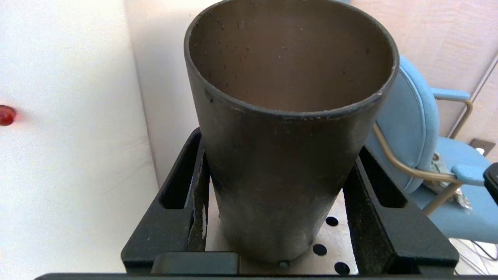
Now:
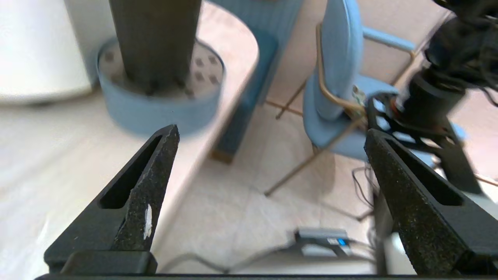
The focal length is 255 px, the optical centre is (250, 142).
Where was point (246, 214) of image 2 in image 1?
out of view
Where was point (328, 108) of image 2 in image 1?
[406, 182]
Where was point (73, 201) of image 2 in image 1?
out of view
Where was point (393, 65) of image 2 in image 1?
[447, 117]
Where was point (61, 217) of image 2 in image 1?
out of view
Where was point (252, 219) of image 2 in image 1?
out of view
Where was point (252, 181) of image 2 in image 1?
hidden
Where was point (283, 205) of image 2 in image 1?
out of view
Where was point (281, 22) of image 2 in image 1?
hidden
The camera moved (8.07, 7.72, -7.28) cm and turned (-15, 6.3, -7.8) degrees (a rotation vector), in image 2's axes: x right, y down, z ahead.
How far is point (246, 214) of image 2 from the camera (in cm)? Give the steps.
Match in image 1: out of view, so can't triangulate
Depth ≈ 113.4 cm
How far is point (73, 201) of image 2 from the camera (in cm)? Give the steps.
Match in image 1: out of view, so can't triangulate
Depth ≈ 21.1 cm
